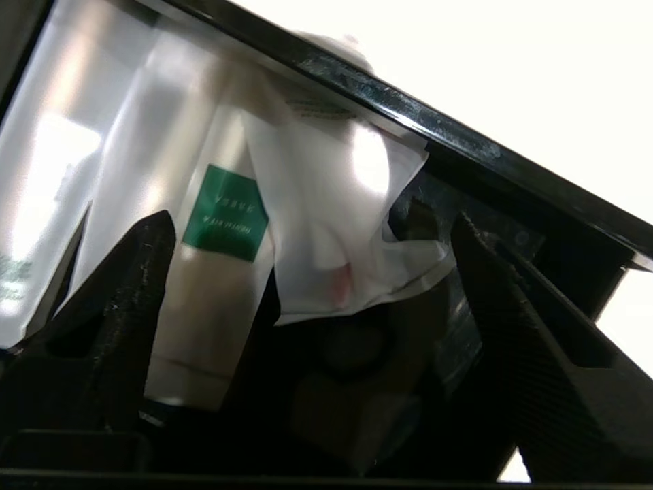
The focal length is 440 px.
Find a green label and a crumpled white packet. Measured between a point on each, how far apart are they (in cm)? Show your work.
Green label: pixel (226, 213), depth ≈ 15.0 cm
Crumpled white packet: pixel (332, 198), depth ≈ 14.0 cm
Gap in the image plane ≈ 3.5 cm
Depth gap = 15.0 - 14.0 = 1.0 cm
Distance = √(gap in the image plane² + depth gap²) = √(3.5² + 1.0²) = 3.6 cm
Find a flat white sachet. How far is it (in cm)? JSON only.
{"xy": [13, 204], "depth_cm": 15.1}
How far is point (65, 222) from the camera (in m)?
0.16
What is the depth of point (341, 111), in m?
0.14
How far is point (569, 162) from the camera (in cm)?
13.4
